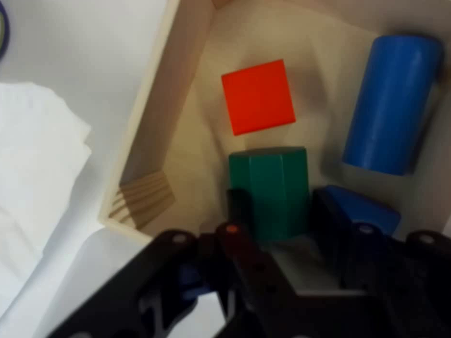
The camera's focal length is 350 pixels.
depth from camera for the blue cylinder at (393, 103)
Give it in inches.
Approximately 6.9 inches.
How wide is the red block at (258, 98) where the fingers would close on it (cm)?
Approximately 3.1 centimetres.
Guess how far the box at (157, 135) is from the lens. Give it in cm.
Approximately 18.5 centimetres.
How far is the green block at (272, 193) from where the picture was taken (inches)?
Approximately 6.4 inches.
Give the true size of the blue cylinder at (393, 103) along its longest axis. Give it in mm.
Approximately 67 millimetres.
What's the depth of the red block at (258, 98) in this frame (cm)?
Approximately 17.2 centimetres.
